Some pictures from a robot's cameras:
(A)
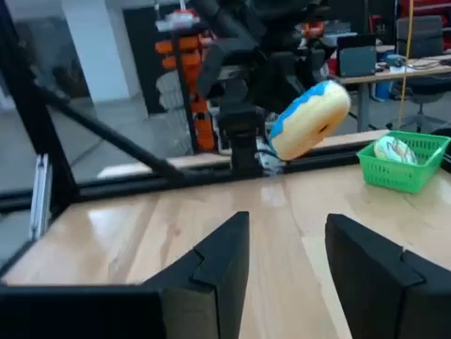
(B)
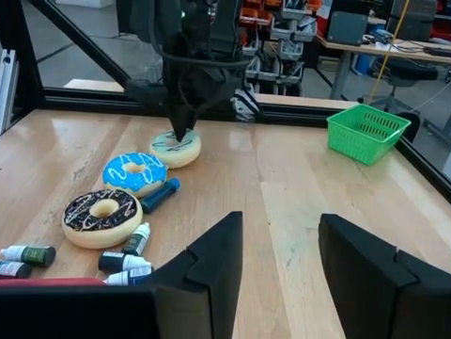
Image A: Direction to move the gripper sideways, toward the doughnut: right.
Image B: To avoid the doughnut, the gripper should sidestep right.
